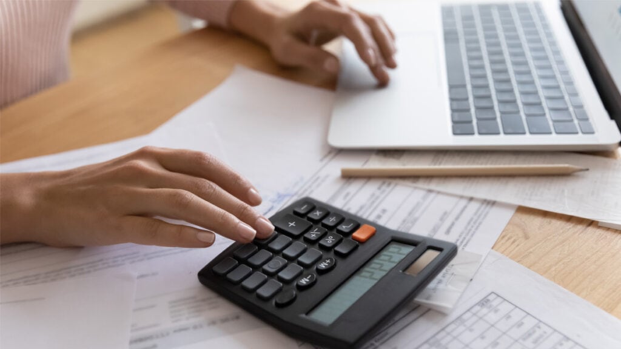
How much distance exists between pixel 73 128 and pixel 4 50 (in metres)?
0.25

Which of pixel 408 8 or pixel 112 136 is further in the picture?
pixel 408 8

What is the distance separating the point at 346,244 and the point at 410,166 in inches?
6.4

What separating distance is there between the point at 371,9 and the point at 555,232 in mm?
588

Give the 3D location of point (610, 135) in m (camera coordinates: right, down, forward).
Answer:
(0.32, -0.04, 0.62)

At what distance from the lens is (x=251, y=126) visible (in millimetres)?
747

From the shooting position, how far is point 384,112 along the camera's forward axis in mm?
721

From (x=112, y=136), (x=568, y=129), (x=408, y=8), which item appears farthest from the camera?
(x=408, y=8)

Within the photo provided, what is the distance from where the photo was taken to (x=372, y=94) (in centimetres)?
77

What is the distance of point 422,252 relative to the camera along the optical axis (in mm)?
484

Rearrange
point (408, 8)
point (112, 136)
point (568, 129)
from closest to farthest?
1. point (568, 129)
2. point (112, 136)
3. point (408, 8)

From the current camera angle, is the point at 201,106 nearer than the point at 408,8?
Yes

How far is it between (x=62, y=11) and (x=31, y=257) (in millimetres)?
549

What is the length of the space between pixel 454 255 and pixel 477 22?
20.4 inches

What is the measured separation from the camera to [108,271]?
0.54 meters

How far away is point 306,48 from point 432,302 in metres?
0.49

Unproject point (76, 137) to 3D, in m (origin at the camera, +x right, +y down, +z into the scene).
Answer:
(-0.30, -0.05, 0.75)

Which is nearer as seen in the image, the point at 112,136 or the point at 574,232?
the point at 574,232

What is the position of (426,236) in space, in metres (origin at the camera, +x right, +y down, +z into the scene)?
(0.10, 0.06, 0.53)

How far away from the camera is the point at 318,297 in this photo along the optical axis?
1.50 ft

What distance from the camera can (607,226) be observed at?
53 cm

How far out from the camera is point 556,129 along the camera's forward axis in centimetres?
63

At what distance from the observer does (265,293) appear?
0.47 meters
